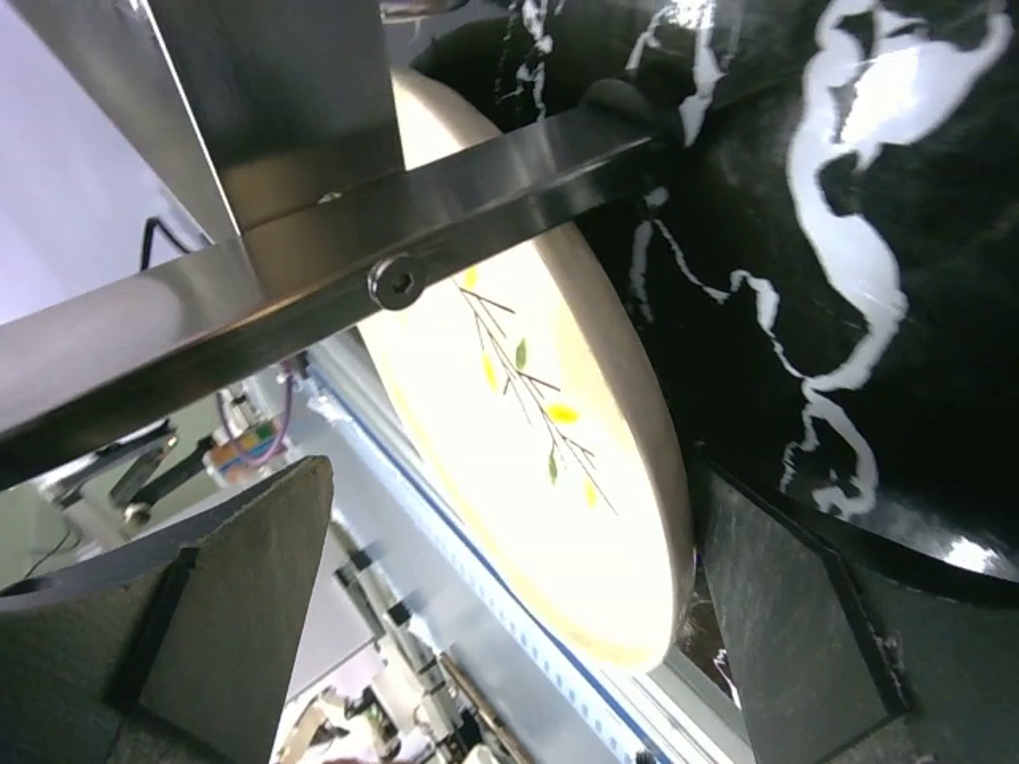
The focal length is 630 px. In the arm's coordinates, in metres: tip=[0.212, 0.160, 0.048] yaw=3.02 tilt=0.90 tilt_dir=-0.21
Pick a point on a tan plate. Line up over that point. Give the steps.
Tan plate: at (518, 378)
Where the gripper would land: (635, 387)
Gap right in the picture ≈ -0.041 m
Gap up in the picture ≈ -0.022 m
Picture right, in the arm's axes = (cos(yaw), sin(yaw)) = (cos(3.02), sin(3.02)) = (-0.993, 0.121)
Picture up, in the arm's axes = (-sin(yaw), cos(yaw)) = (-0.121, -0.993)
Move = gap right × picture right + gap up × picture up = -0.041 × (-0.993, 0.121) + (-0.022) × (-0.121, -0.993) = (0.043, 0.017) m
Target = tip + move = (0.212, 0.160) + (0.043, 0.017) = (0.255, 0.177) m
Distance to move = √(0.043² + 0.017²) = 0.046 m
Lined up before the move (within 0.02 m)? 0.046 ≥ 0.02, so no
